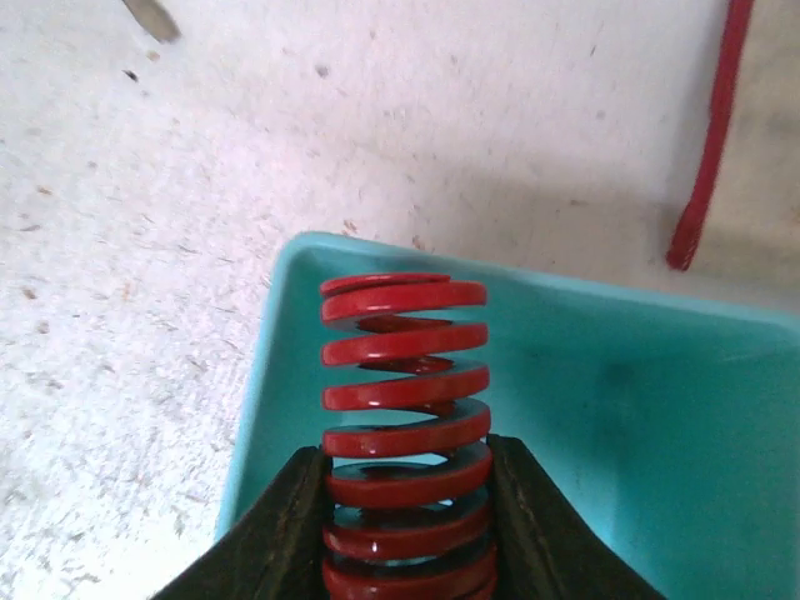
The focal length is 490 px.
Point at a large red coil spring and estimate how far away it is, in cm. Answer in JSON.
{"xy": [406, 534], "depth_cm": 7.6}
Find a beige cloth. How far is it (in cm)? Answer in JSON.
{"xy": [751, 231], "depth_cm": 15.3}
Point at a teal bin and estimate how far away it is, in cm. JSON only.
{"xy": [654, 403], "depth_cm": 14.0}
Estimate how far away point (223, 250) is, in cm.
17.6
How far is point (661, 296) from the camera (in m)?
0.096
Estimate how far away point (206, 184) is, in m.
0.181
